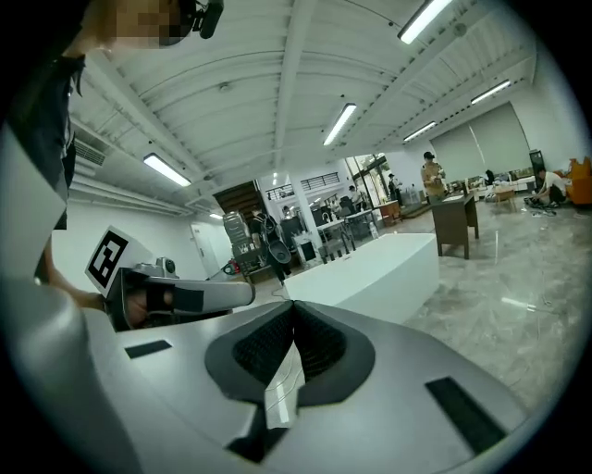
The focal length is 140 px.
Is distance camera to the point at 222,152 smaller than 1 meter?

no

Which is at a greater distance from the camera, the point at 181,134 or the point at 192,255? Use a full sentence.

From the camera's viewpoint, the farther of the point at 181,134 and the point at 192,255 is the point at 192,255.

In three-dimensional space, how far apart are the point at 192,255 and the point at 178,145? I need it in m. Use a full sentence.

The estimated distance from the point at 178,145 to the point at 192,255 is 3.46 meters.

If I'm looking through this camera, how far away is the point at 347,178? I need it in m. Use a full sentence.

The camera is separated from the point at 347,178 by 5.10 meters.

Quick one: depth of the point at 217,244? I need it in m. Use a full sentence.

The point at 217,244 lies at roughly 5.36 meters from the camera.

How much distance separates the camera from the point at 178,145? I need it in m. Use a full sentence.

From the lens, the point at 178,145 is about 1.50 meters away.

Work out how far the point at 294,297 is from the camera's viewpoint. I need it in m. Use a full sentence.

The point at 294,297 appears at a camera distance of 1.01 meters.

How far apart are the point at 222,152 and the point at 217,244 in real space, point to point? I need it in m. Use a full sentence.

The direct distance between the point at 222,152 and the point at 217,244 works out to 4.08 meters.

